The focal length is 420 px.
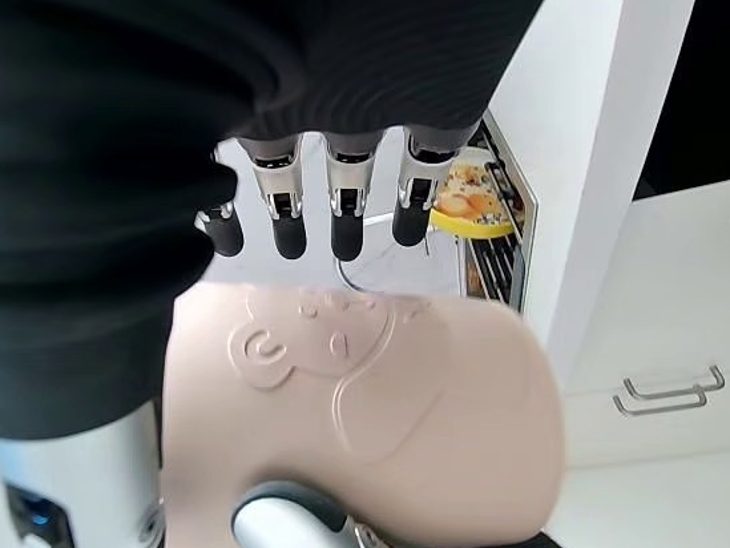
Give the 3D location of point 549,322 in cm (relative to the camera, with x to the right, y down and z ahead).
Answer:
(20.7, 5.6, 49.3)

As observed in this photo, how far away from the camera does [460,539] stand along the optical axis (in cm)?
12.1

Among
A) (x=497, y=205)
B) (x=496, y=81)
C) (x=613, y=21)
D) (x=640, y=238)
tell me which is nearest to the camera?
(x=496, y=81)

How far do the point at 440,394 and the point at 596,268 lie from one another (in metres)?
0.358

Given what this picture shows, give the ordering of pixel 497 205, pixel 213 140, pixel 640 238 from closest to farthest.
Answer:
pixel 213 140
pixel 640 238
pixel 497 205

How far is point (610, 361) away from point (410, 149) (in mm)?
630

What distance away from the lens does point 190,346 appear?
116 mm

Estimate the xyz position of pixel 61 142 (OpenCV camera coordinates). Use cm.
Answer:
(-3.1, -1.4, 4.3)

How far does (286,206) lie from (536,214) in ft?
1.267

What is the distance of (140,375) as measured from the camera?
61 mm

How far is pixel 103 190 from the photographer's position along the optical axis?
47mm

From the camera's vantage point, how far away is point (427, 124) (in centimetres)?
9.7

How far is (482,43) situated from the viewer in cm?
7.7

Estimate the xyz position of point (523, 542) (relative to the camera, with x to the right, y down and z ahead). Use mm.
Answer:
(53, 90, 141)

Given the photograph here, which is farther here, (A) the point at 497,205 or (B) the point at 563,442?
(A) the point at 497,205

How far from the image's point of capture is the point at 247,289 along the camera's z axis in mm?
128

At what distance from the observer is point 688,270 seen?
489 mm

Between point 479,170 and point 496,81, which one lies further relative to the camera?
point 479,170

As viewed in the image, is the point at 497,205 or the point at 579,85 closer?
the point at 579,85

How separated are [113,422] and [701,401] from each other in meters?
0.883

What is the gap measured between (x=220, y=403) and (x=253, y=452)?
16 mm

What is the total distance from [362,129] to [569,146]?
0.333 meters

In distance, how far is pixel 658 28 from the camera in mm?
264
